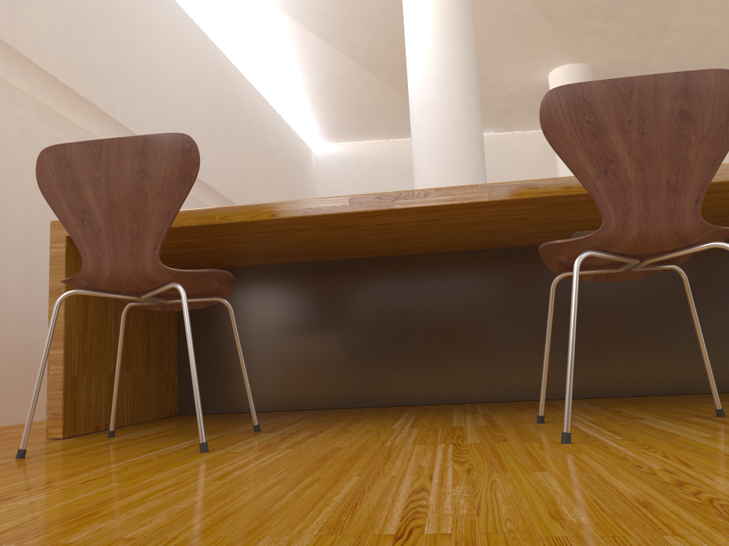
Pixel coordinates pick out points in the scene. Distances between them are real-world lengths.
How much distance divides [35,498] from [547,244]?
3.38ft

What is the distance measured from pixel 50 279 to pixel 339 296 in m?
1.00

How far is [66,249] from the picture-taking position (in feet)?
5.83

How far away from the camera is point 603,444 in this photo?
1.12 metres

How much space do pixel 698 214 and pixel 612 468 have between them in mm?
584

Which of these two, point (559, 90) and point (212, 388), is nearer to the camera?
point (559, 90)

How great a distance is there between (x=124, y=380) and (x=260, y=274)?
647 millimetres

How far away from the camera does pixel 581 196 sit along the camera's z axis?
162 cm

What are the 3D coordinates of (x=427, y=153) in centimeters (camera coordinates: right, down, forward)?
(36, -68, 362)

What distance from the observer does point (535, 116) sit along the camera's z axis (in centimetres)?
753

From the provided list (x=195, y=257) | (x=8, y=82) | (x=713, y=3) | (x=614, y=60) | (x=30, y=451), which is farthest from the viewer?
(x=614, y=60)

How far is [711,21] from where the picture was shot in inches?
222

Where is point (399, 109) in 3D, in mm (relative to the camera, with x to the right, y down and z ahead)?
(397, -1876, 7251)

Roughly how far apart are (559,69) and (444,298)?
15.8ft

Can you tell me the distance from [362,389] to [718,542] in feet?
6.01

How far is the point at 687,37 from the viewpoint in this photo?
232 inches

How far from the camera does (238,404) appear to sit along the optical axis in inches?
93.9

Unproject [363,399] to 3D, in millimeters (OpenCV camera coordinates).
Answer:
(-4, 465, 2321)

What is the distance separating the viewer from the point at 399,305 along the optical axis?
235 cm

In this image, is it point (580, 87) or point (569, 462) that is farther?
point (580, 87)

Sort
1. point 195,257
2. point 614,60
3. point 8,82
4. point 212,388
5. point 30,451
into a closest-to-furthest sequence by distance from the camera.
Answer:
point 30,451 < point 195,257 < point 212,388 < point 8,82 < point 614,60

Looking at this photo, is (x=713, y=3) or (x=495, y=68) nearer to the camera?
(x=713, y=3)

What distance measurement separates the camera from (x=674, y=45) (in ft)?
19.7
